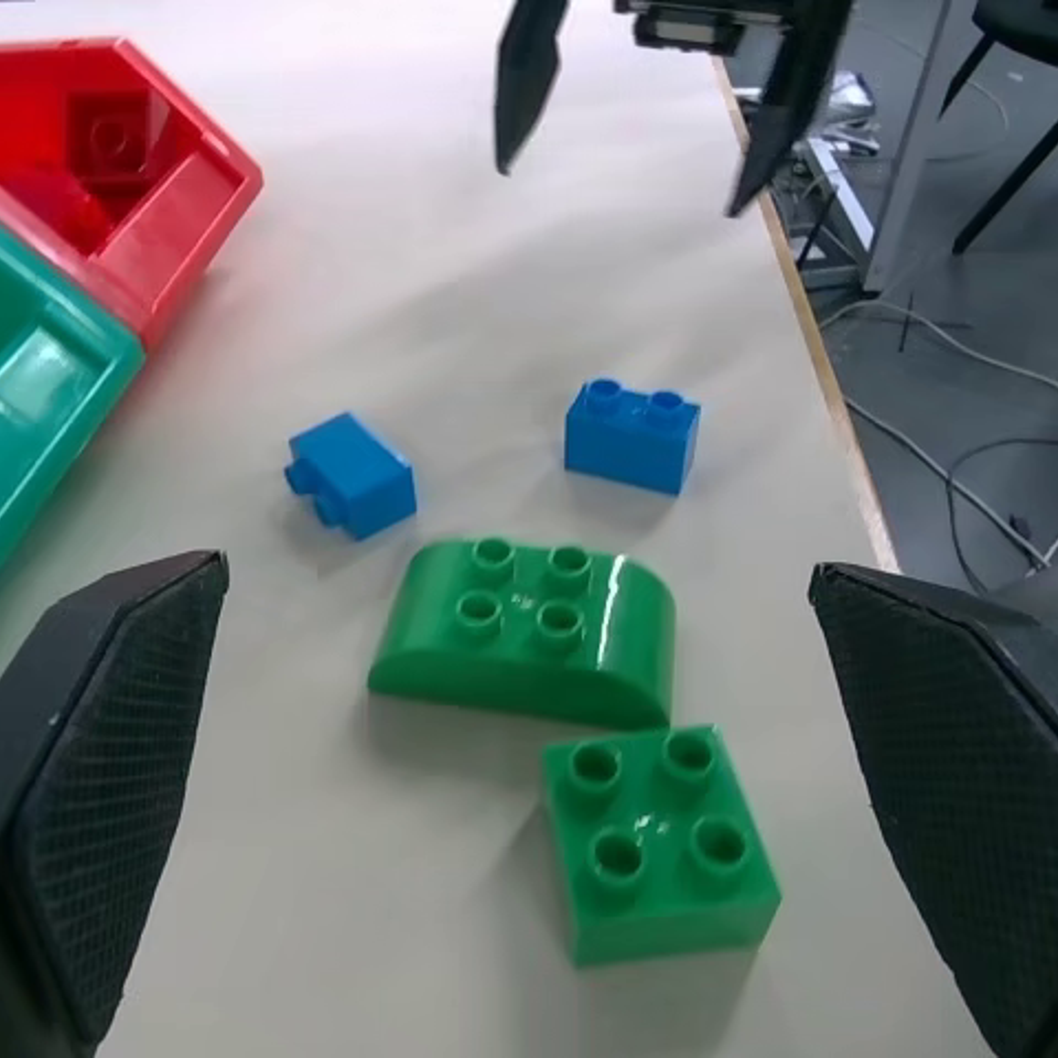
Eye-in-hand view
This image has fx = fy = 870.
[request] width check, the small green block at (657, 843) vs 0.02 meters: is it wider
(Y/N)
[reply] Y
